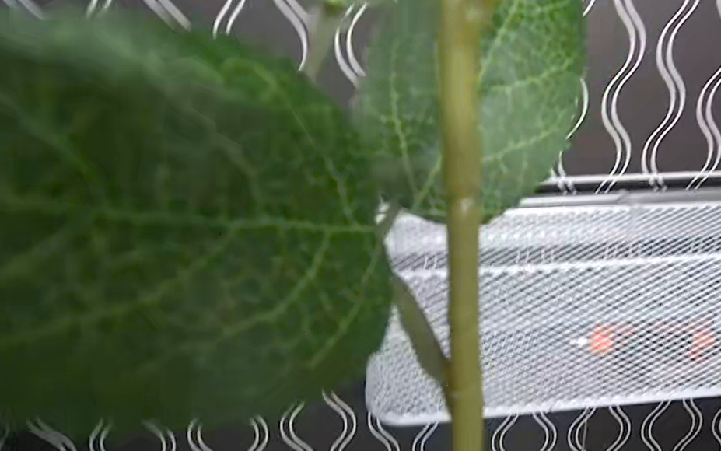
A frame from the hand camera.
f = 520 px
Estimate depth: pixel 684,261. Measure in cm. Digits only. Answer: 28.2
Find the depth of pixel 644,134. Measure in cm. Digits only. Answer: 39.7
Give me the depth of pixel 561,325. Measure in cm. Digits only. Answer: 30.7
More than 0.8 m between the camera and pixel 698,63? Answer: nope
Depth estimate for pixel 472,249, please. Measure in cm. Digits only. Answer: 7.3
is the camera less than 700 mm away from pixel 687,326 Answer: yep
